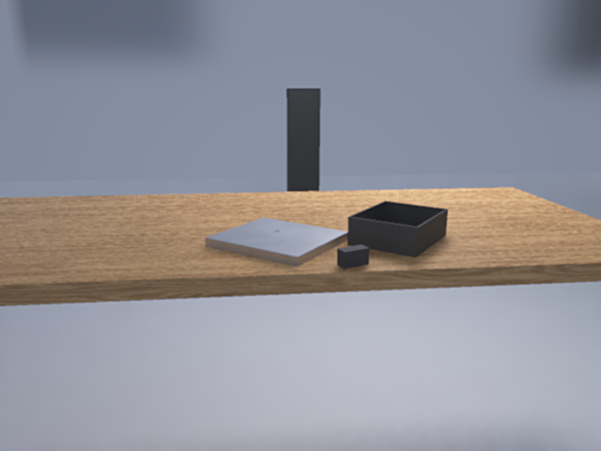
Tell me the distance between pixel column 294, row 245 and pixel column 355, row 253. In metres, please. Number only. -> 0.105
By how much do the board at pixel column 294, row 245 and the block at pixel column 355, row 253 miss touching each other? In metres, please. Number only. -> 0.045
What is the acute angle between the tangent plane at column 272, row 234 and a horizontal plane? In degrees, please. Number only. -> 0
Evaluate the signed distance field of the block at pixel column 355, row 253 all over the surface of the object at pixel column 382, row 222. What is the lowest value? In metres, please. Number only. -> 0.059
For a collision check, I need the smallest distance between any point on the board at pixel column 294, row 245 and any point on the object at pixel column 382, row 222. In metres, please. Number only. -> 0.011
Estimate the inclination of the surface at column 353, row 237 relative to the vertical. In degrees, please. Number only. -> 0
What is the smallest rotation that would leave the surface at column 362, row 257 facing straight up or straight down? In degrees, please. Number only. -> 90
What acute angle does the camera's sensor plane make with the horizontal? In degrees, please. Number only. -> 75
